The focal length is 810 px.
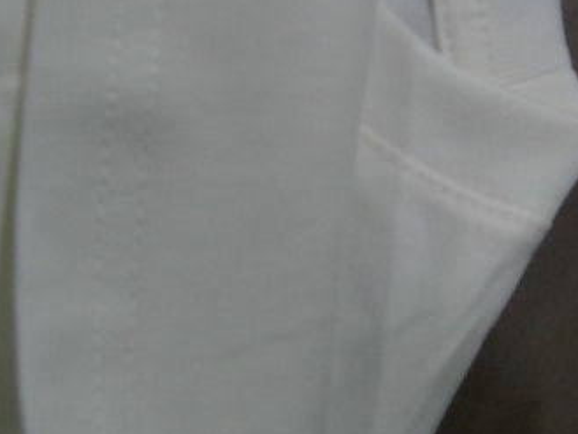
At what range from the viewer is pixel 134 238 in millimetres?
155

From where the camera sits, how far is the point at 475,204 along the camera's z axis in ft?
0.534

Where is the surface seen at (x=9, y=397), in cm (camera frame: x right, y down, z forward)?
(-4.9, 3.2, 14.8)

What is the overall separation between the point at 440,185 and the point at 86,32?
73mm

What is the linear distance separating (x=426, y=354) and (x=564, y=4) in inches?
3.05

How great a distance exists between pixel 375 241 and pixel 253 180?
2.7cm

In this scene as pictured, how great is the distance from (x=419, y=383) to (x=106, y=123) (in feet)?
0.256

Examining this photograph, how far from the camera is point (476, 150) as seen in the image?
164 mm

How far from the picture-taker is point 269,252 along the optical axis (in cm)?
15.8

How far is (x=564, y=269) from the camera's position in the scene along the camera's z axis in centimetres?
16.5

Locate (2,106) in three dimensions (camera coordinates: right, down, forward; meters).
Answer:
(-0.050, -0.019, 0.147)

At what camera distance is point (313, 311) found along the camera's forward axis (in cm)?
15.8

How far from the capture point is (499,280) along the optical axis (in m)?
0.161

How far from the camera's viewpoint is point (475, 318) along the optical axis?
6.33 inches

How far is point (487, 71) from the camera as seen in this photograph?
166 millimetres

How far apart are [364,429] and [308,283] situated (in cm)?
3.1

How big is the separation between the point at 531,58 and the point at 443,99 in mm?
20

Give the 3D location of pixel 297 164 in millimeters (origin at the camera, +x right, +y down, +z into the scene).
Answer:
(2, -10, 160)
